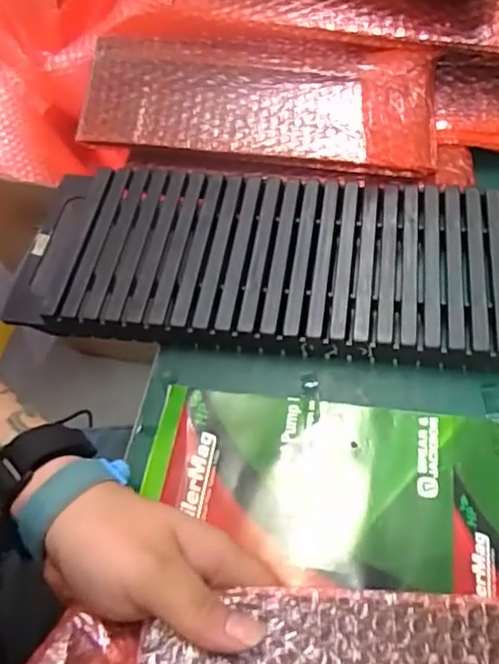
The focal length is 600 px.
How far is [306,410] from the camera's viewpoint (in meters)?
0.413

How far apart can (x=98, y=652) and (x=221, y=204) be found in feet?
0.930

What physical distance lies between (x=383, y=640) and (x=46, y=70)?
795 millimetres

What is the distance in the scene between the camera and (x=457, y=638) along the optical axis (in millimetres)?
317

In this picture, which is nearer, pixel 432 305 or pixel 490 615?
pixel 490 615

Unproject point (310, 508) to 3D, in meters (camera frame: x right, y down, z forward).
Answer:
(0.039, 0.102, 0.388)

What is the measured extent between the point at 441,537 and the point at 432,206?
22.3 centimetres

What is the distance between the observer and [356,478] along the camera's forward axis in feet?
1.281

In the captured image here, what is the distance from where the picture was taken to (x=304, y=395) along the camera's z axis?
419 mm

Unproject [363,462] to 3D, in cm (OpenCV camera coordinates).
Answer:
(7.3, 7.8, 39.4)

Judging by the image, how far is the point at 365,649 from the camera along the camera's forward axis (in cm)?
31.7

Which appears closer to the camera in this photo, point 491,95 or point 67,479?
point 67,479

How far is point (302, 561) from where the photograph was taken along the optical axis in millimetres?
376

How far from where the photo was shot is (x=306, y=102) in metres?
0.450

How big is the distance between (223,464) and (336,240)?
171mm

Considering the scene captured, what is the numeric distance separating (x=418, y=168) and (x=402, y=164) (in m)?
0.013

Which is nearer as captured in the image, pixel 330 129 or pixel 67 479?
pixel 67 479

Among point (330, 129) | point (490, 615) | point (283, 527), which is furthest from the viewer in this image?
point (330, 129)

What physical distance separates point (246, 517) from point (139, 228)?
22.8 cm

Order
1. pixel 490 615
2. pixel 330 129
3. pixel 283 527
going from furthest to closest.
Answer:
pixel 330 129
pixel 283 527
pixel 490 615

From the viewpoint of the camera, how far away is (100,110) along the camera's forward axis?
493 millimetres

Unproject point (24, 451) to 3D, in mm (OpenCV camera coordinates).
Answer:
(-117, 59, 354)

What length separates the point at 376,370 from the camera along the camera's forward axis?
41.9 centimetres
